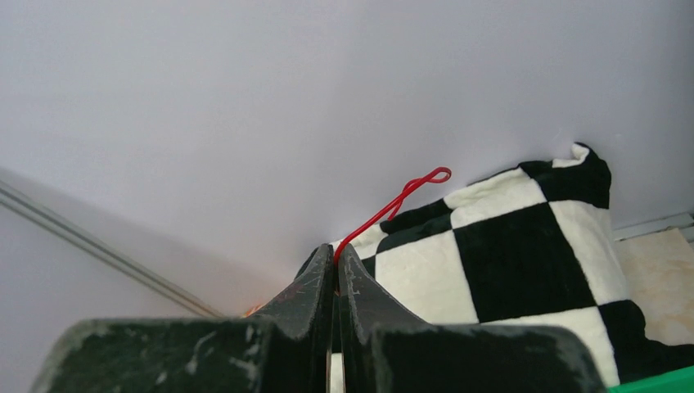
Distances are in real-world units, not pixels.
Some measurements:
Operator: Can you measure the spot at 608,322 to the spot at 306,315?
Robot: Roughly 532 millimetres
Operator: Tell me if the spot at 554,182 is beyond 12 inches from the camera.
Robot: Yes
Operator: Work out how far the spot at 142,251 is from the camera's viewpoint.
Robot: Roughly 910 millimetres
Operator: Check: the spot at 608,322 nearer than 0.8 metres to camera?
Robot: Yes
